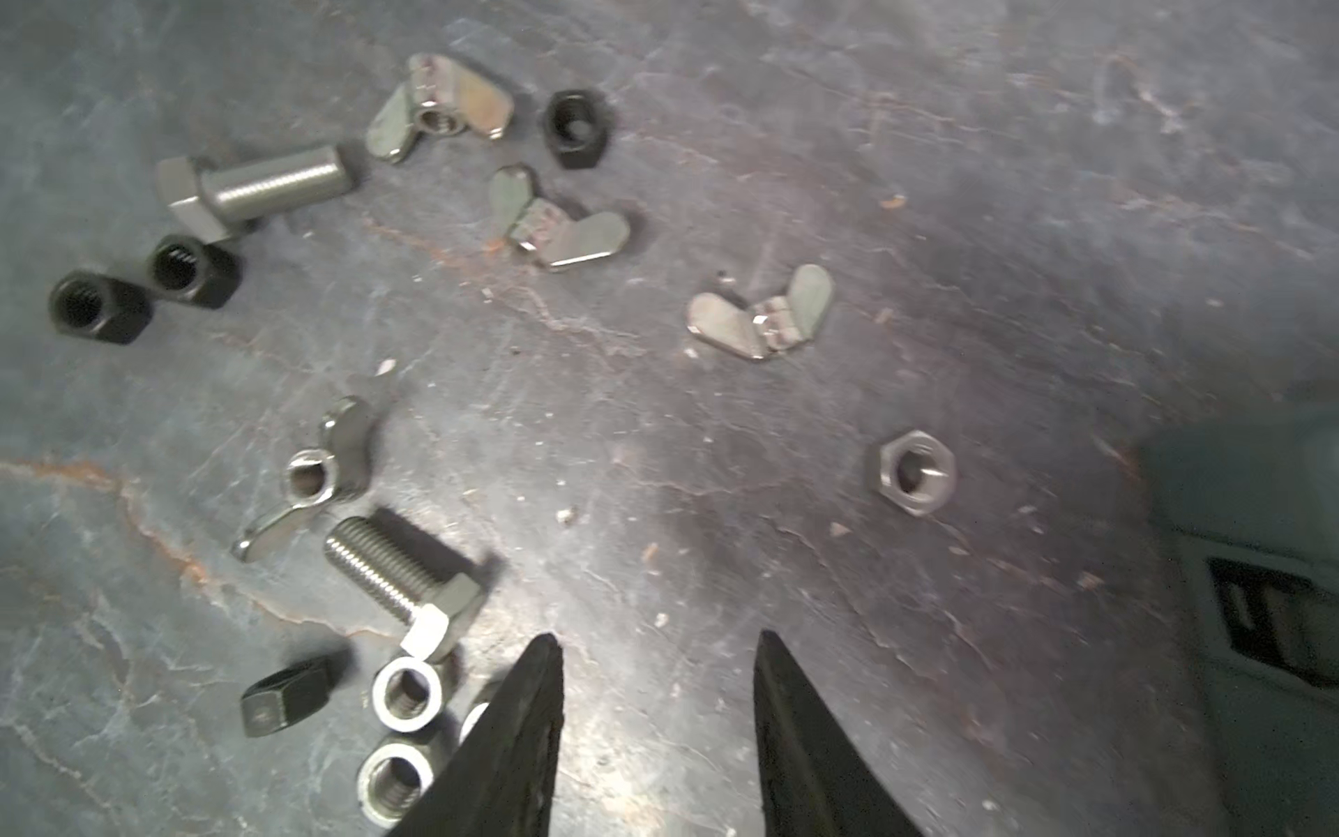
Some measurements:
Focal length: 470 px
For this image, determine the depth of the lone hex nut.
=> 15.5 cm.
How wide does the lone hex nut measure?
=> Around 2.7 cm, I'd say.
